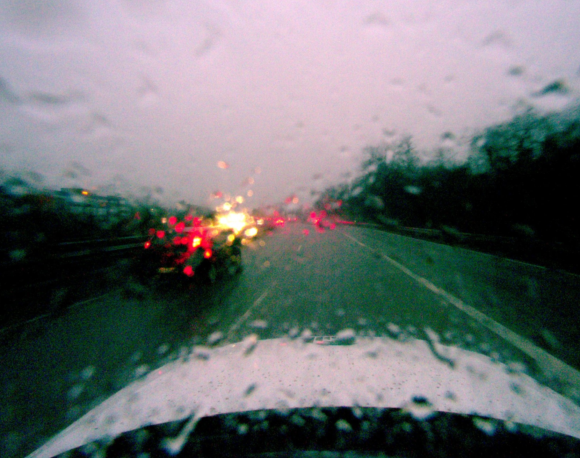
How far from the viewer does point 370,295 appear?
6.25 meters

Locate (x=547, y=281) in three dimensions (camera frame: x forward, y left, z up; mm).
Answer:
(6749, -6148, -1256)

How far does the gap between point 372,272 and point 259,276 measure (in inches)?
127

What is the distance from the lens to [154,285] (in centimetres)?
615

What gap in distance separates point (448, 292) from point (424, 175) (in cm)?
3031

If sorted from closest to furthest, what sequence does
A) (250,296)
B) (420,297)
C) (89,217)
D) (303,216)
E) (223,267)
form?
(420,297) → (250,296) → (223,267) → (89,217) → (303,216)

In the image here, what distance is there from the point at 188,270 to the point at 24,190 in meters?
28.6

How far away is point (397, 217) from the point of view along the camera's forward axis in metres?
32.5

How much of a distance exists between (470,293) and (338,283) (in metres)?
2.93

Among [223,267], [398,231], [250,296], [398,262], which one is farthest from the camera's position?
[398,231]

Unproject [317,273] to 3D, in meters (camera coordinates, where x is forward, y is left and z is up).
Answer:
(9.04, -0.83, -1.26)

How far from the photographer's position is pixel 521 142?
42074 millimetres

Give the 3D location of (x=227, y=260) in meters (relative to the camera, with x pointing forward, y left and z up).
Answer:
(9.03, 1.71, -0.86)

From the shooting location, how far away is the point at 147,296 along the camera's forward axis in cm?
607

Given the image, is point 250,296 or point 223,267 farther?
point 223,267

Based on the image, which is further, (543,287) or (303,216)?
(303,216)

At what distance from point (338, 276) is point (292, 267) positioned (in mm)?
2470

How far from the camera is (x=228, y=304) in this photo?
6030 millimetres

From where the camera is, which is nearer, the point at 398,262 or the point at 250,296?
the point at 250,296

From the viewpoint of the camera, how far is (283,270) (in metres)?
9.67

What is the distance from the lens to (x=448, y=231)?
26.5m

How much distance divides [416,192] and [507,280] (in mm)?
27722

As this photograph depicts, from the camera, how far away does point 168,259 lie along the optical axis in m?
6.25
